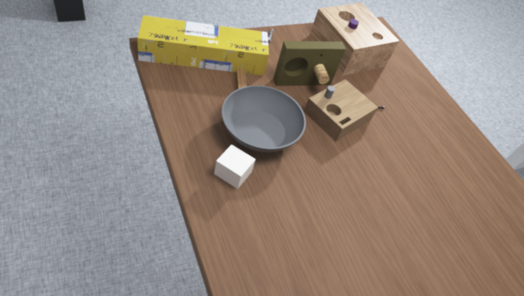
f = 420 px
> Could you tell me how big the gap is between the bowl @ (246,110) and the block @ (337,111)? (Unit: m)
0.04 m
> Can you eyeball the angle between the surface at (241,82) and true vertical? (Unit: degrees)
90 deg
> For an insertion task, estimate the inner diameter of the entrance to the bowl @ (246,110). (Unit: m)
0.15 m
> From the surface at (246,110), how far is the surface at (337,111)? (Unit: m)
0.18 m
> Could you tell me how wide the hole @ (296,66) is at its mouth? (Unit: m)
0.05 m
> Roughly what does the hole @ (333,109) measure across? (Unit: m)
0.03 m
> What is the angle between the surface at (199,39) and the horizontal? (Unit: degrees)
0 deg
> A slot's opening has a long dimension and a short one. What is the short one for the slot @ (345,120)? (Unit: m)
0.01 m
